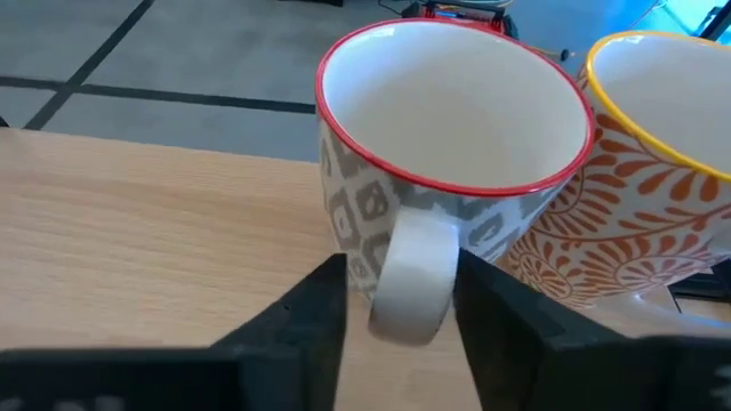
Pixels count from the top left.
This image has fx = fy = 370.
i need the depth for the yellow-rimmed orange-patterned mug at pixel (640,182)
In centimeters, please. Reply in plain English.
The estimated depth of the yellow-rimmed orange-patterned mug at pixel (640,182) from the camera is 11.0 centimeters.
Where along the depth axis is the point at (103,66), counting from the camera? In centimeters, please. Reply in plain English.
In this image, the depth of the point at (103,66) is roughly 173.8 centimeters.
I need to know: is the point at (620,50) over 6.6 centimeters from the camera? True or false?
True.
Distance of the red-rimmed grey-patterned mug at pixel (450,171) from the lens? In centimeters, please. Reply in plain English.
From where the picture was taken, the red-rimmed grey-patterned mug at pixel (450,171) is about 14.4 centimeters away.
